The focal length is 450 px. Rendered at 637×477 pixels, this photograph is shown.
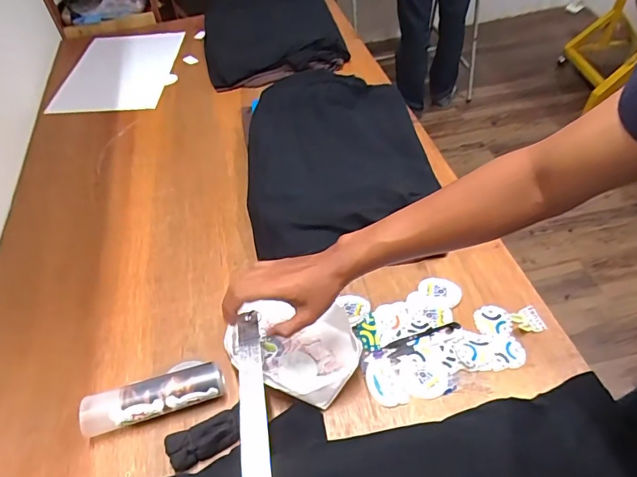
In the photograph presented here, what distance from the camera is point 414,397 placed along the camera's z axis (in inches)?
24.59

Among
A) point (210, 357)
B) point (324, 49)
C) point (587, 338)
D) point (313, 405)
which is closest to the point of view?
point (313, 405)

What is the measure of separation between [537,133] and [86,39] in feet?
6.746

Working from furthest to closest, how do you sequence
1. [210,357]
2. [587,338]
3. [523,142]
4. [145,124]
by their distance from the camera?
[523,142]
[587,338]
[145,124]
[210,357]

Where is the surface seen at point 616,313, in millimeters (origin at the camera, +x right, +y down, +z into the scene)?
(1020, 257, 1598)

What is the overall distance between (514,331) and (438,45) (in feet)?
6.561

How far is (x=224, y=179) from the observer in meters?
0.957

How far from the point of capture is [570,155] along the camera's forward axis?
43.1 cm

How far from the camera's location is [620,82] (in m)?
2.026

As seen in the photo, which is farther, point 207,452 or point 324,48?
point 324,48

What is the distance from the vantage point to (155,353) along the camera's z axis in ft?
2.201

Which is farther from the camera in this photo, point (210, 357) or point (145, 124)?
point (145, 124)

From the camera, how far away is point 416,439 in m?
0.506

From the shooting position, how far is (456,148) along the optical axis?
2.210m

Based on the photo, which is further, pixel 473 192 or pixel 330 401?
pixel 330 401

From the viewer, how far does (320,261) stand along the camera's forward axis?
1.823 ft

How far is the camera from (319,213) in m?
0.742

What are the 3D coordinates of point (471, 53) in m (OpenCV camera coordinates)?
(0.852, -1.034, 2.564)

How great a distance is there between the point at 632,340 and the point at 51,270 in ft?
5.551

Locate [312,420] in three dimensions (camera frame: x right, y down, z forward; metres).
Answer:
(-0.008, 0.244, 0.603)

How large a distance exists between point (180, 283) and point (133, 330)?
0.349ft

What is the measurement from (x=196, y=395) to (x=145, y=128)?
2.238ft

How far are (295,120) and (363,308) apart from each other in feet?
1.444
